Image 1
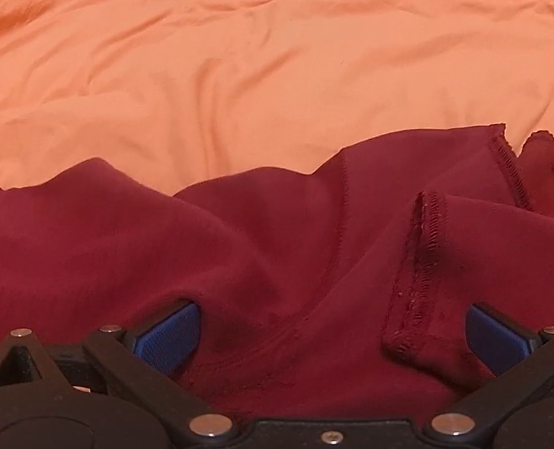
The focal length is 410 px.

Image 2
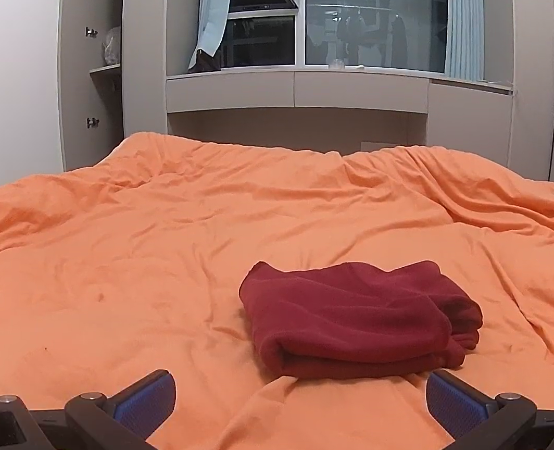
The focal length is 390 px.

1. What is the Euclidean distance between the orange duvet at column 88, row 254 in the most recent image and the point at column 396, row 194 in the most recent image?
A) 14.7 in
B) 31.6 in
B
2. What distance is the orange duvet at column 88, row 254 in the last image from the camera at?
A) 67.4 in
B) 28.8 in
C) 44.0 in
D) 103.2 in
B
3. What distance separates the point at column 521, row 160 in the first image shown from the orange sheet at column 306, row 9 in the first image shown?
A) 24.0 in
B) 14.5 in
B
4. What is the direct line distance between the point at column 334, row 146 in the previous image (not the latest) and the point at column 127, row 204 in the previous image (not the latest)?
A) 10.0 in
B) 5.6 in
B
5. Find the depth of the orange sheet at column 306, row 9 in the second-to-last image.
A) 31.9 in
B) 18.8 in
B
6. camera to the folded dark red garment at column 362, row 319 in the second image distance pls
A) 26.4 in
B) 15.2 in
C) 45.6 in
B
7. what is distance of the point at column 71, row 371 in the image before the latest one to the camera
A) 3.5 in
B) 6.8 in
A
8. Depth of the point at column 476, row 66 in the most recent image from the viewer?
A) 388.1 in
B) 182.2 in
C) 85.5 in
C
